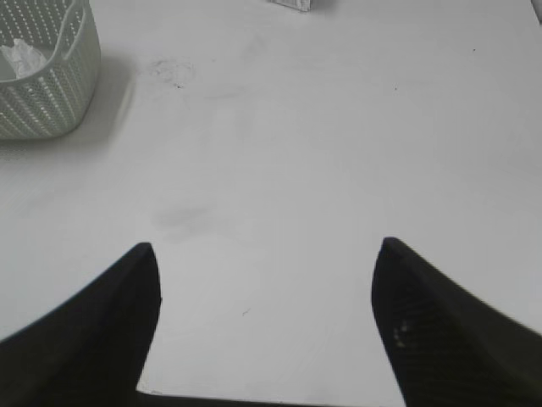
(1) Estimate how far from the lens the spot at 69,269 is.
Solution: The spot at 69,269 sits 12.5 in from the camera.
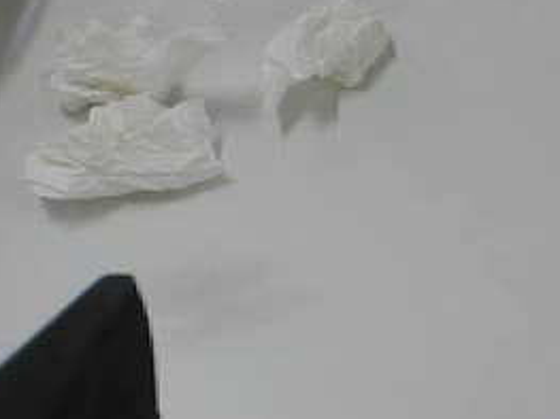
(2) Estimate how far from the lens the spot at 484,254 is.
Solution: The spot at 484,254 sits 13.7 in from the camera.
